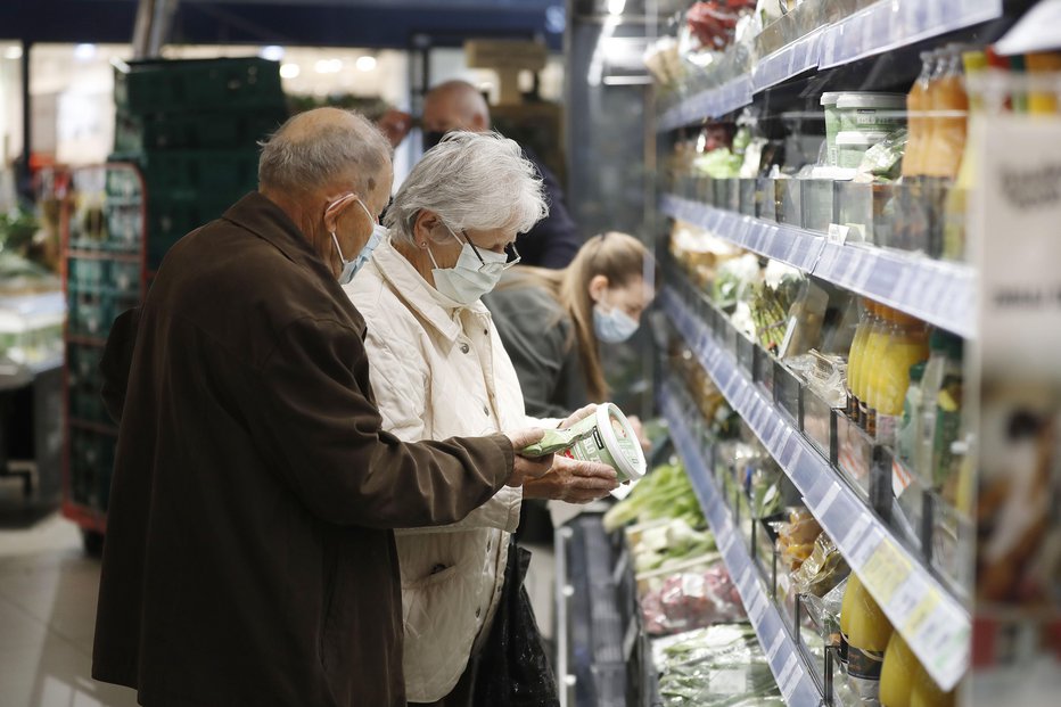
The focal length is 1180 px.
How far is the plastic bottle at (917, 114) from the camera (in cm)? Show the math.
Edges: (924, 51), (913, 176)
Actual span ≈ 16.8 cm
Apparent span = sqrt((924 - 913)^2 + (176 - 51)^2) = 125 px
Distance from the camera = focal length * actual span / apparent span = 1180 * 16.8 / 125 = 158.6 cm
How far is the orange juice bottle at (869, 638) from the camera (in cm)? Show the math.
Edges: (860, 581), (860, 698)
Actual span ≈ 18.8 cm
Apparent span = 698 - 581 = 117 px
Distance from the camera = focal length * actual span / apparent span = 1180 * 18.8 / 117 = 189.6 cm
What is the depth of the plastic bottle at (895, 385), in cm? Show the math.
Edges: (911, 317), (880, 442)
Actual span ≈ 18.7 cm
Apparent span = sqrt((911 - 880)^2 + (442 - 317)^2) = 129 px
Distance from the camera = focal length * actual span / apparent span = 1180 * 18.7 / 129 = 171.1 cm
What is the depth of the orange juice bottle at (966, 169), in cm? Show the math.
Edges: (977, 49), (952, 260)
Actual span ≈ 23.7 cm
Apparent span = sqrt((977 - 952)^2 + (260 - 49)^2) = 212 px
Distance from the camera = focal length * actual span / apparent span = 1180 * 23.7 / 212 = 131.9 cm
